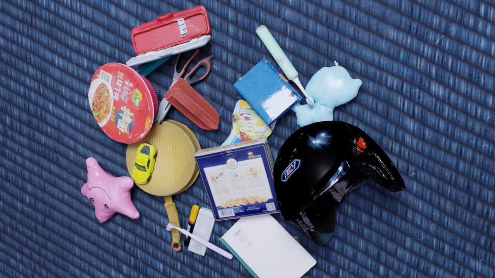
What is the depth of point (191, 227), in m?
0.927
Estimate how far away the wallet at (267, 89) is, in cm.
82.8
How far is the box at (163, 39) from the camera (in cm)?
84.4
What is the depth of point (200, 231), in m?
0.925
